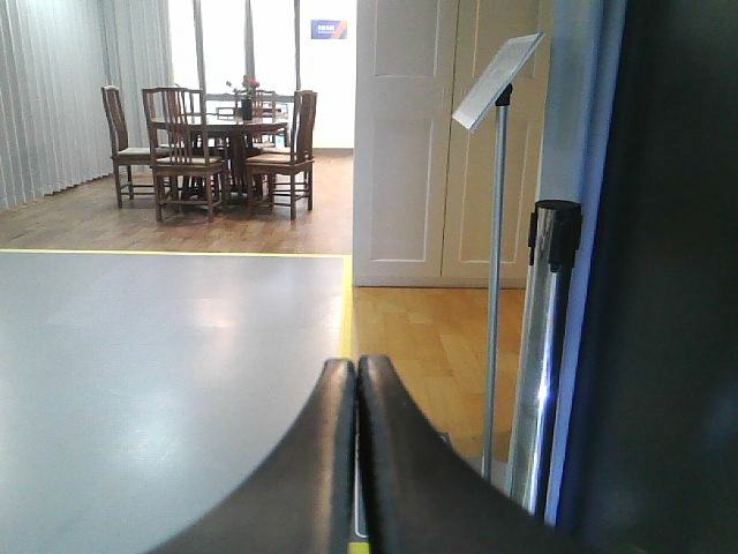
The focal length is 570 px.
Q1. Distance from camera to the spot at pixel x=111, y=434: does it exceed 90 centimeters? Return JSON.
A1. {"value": true}

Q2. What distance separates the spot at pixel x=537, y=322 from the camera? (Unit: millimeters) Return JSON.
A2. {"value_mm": 913}

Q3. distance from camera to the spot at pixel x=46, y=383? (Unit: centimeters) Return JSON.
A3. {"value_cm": 202.8}

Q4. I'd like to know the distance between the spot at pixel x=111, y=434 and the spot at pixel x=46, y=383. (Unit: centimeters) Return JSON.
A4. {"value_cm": 45.1}

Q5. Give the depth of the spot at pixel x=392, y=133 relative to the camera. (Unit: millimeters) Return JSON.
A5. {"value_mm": 2585}

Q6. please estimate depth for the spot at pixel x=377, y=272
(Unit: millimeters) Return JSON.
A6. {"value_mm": 2798}

